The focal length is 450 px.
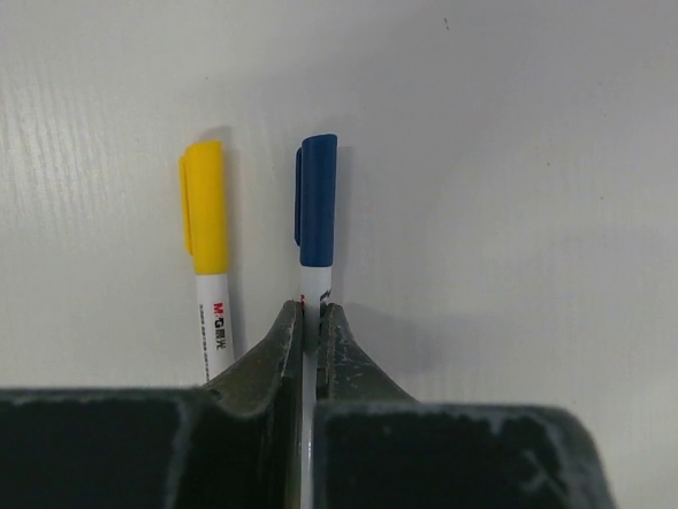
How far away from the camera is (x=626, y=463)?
17.1cm

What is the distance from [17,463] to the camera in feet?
0.10

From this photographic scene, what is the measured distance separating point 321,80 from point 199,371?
0.11 meters

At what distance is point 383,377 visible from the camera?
0.09 meters

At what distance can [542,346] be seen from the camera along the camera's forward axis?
0.17m

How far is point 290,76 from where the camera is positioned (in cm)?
15.0

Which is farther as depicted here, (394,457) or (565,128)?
(565,128)

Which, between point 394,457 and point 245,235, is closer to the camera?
point 394,457

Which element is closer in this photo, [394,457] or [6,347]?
[394,457]

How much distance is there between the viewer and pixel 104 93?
0.15 m

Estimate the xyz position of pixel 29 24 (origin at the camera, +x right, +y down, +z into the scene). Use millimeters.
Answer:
(-99, -73, 142)

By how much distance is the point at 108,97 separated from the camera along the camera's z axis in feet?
0.48

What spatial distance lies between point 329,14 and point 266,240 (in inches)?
3.07

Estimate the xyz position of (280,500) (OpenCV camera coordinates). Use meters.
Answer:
(-0.009, 0.037, 0.066)

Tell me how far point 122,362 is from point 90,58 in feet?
0.33

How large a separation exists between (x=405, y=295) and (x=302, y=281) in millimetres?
38

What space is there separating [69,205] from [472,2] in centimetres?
15.1

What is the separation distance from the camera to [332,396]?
0.08 m

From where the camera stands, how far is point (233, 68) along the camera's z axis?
0.15 metres

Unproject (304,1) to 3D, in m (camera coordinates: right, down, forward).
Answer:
(-0.011, -0.084, 0.149)

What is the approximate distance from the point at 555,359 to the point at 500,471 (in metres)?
0.15
